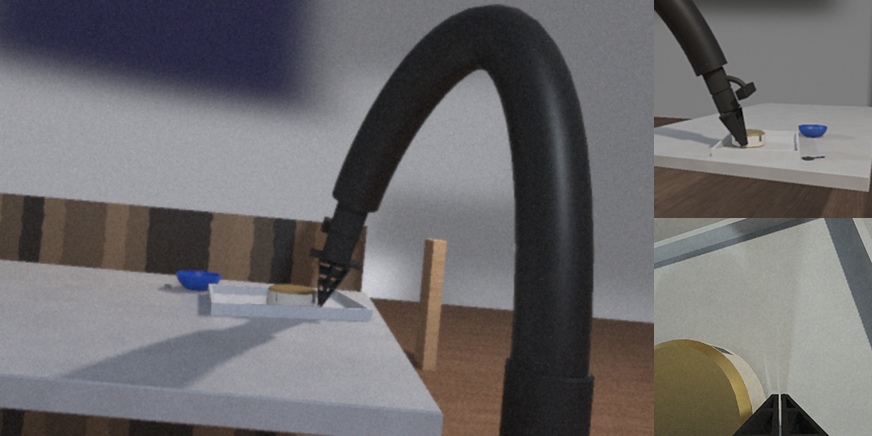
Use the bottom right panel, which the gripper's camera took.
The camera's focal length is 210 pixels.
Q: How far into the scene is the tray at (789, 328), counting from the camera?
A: about 13.3 cm
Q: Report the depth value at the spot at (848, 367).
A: about 11.9 cm
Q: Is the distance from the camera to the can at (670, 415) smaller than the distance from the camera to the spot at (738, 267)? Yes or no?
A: yes
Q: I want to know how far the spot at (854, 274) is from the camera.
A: about 12.8 cm
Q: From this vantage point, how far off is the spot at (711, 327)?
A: about 14.9 cm
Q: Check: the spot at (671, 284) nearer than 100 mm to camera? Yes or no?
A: no
